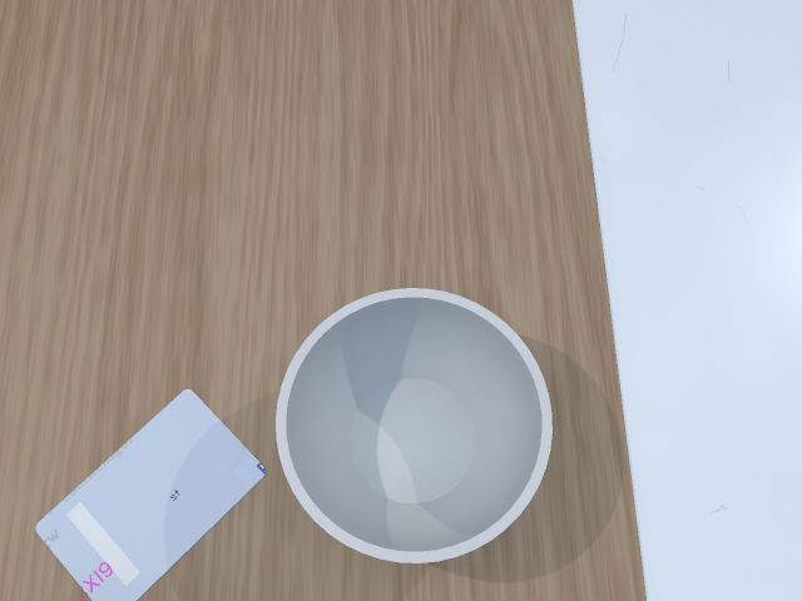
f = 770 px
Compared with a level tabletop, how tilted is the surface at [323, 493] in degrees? 70°
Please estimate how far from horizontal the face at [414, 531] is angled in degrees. 59°
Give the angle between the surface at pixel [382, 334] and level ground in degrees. 67°
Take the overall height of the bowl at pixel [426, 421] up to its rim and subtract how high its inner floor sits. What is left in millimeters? 50 millimeters
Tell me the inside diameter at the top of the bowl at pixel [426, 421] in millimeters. 95 millimeters
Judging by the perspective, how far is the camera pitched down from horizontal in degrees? 70°
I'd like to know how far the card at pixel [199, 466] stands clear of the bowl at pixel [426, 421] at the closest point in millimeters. 29 millimeters
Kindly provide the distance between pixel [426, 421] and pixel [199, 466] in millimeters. 101 millimeters
